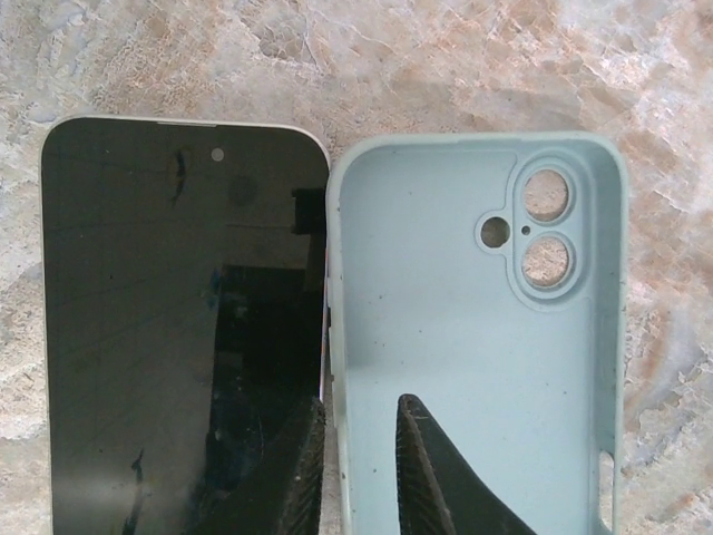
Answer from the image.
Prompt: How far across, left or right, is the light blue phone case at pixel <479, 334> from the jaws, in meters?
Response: 0.03 meters right

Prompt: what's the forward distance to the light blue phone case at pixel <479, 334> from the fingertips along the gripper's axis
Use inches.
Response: 1 inch

